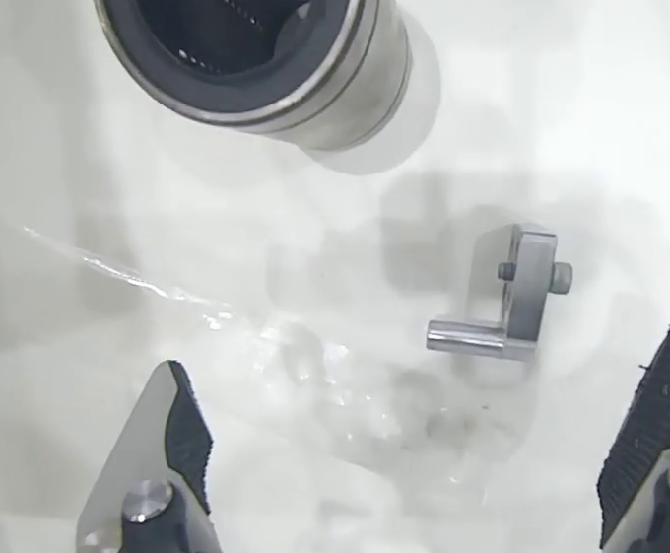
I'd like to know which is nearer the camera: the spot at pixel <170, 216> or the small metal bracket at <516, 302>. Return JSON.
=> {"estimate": "small metal bracket at <516, 302>"}
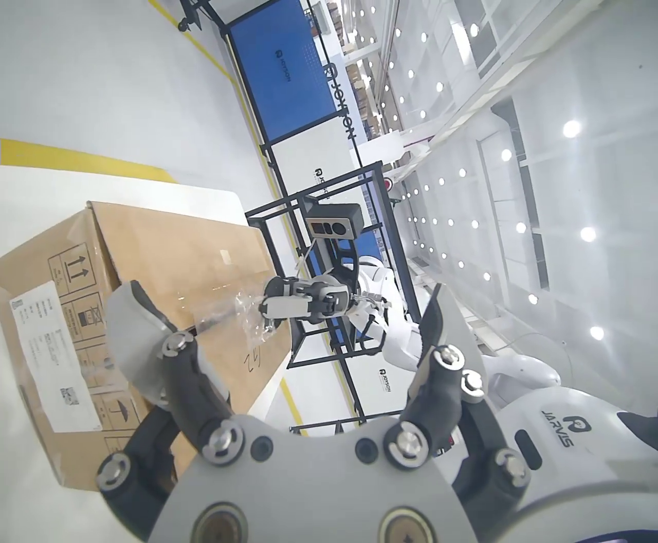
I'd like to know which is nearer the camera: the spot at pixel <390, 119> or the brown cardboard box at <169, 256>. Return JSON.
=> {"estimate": "brown cardboard box at <169, 256>"}
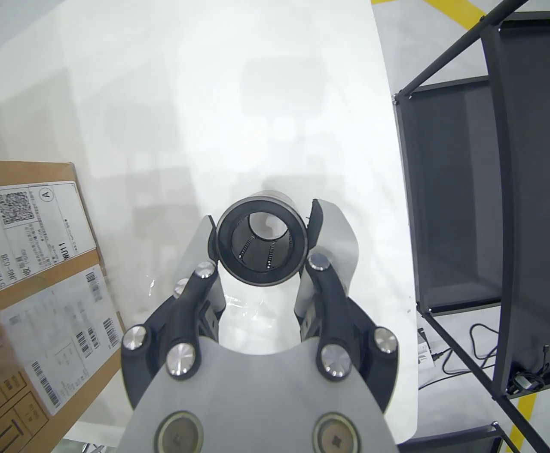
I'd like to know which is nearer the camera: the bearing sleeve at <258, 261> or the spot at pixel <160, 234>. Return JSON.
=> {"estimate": "bearing sleeve at <258, 261>"}
